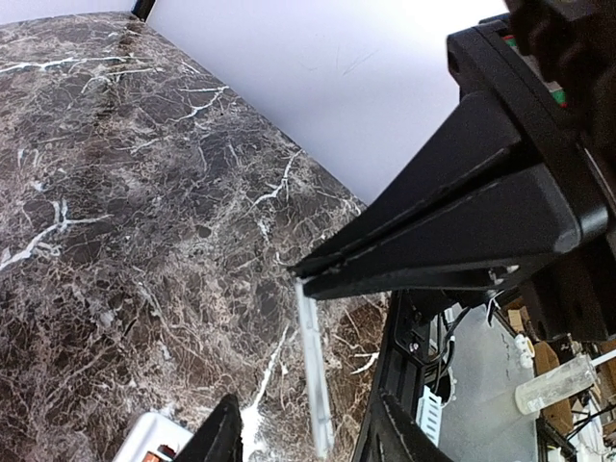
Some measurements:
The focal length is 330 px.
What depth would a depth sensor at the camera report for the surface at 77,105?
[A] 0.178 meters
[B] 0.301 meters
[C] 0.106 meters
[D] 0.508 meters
B

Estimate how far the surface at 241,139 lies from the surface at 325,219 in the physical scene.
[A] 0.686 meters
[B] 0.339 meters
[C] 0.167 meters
C

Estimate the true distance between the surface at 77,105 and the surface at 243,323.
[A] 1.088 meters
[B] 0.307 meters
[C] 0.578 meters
B

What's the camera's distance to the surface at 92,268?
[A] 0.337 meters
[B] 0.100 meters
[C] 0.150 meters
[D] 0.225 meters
D

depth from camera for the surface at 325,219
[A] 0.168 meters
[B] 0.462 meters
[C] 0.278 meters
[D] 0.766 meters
B

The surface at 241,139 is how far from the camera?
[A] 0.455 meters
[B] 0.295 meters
A

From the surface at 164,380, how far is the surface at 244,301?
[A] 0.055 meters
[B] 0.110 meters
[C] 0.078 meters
B

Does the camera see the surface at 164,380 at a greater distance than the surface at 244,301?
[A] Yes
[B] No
B

